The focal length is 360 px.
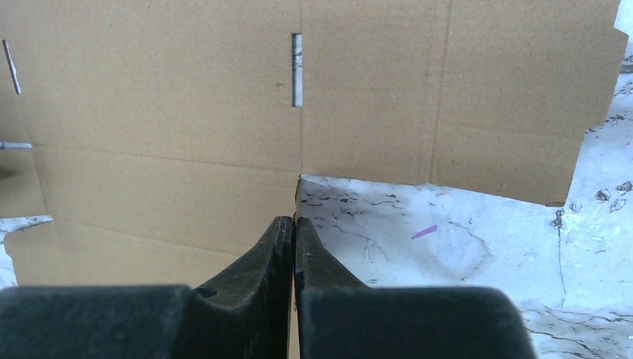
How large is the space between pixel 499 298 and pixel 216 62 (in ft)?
0.505

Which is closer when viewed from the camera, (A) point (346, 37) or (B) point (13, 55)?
(A) point (346, 37)

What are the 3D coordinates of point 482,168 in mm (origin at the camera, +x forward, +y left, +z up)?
(140, -65, 4)

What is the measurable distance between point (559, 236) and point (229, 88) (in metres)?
0.150

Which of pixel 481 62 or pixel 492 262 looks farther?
pixel 492 262

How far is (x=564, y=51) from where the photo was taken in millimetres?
120

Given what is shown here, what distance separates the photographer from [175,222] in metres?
0.195

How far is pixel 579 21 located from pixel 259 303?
132 mm

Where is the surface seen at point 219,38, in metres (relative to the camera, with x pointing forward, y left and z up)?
(0.155, 0.043, 0.063)

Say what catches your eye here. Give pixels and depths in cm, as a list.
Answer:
- cardboard (163, 128): 17.8 cm

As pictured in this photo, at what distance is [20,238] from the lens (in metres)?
0.245

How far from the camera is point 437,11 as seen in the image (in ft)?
0.422

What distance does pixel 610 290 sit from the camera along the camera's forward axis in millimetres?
141

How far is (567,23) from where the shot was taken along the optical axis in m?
0.118

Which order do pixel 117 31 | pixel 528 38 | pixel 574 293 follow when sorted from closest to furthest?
pixel 528 38, pixel 574 293, pixel 117 31

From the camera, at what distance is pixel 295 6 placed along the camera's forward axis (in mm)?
143

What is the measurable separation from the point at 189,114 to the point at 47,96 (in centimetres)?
9.6

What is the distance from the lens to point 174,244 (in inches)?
7.89
